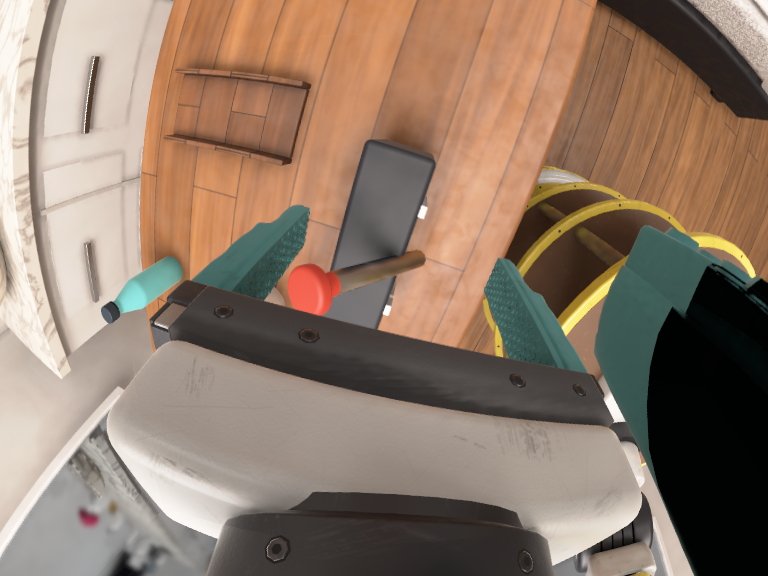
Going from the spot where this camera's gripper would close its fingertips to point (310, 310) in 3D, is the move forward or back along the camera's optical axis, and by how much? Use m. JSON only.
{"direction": "forward", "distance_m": 0.045}

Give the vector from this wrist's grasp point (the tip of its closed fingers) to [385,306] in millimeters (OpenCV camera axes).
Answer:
(-8, 42, 171)

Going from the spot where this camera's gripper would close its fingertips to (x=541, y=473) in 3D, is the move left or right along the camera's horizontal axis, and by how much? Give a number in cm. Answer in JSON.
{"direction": "right", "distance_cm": 1.9}

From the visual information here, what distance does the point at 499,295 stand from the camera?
16.8cm

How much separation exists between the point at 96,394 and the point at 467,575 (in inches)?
65.87

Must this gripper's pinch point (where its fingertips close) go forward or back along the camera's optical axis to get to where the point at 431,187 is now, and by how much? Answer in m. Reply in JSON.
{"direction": "forward", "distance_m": 0.228}

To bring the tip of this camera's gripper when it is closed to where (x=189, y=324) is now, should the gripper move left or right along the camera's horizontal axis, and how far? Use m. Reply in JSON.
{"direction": "left", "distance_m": 0.052}

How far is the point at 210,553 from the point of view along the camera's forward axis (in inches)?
26.41

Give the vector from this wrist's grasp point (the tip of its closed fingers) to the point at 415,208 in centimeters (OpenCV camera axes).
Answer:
(2.0, -5.3, 11.6)

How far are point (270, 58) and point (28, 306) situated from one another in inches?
41.40

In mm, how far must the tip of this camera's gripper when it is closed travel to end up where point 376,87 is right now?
295

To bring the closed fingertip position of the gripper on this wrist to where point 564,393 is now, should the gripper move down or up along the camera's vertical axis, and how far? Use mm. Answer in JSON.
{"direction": "down", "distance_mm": 49}

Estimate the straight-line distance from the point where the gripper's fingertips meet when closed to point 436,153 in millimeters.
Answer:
264

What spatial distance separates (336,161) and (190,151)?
0.250 meters

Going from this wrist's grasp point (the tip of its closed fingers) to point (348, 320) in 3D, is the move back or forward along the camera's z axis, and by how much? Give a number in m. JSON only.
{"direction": "forward", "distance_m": 0.181}

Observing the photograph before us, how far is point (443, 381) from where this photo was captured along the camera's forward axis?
0.220 feet

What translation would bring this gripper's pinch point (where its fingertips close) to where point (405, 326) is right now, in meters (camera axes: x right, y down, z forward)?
(0.024, 0.083, 0.328)

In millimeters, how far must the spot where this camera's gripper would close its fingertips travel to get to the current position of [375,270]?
101

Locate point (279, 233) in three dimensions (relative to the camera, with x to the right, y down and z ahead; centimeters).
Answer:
(-4.6, -2.4, 13.6)

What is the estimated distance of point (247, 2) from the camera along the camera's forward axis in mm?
312
